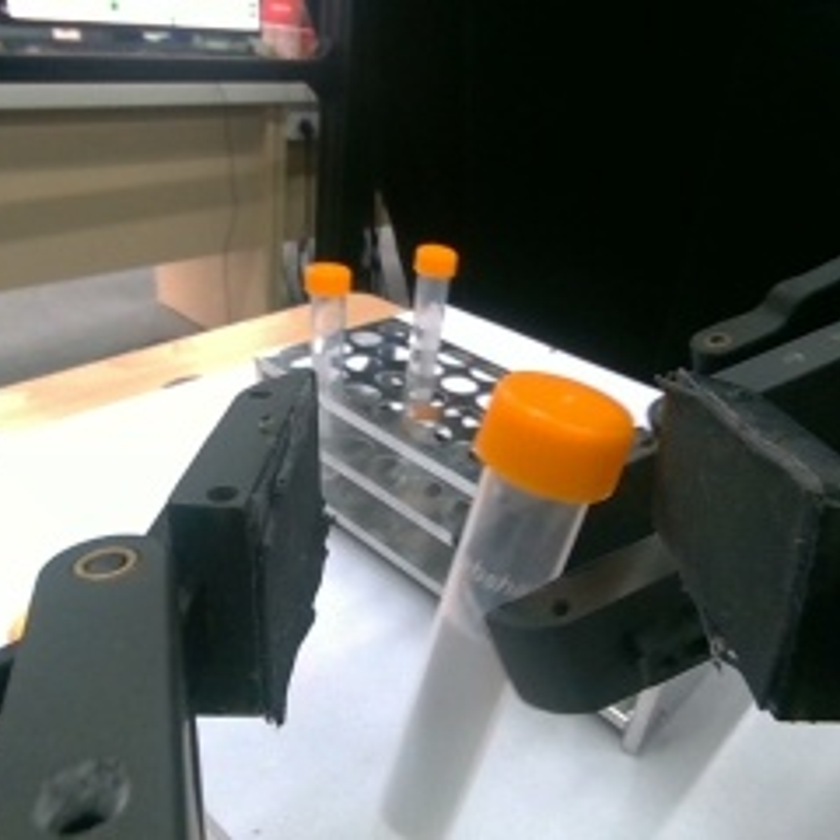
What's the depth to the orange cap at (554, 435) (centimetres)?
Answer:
10.2cm.
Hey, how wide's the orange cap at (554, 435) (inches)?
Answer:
0.8in.
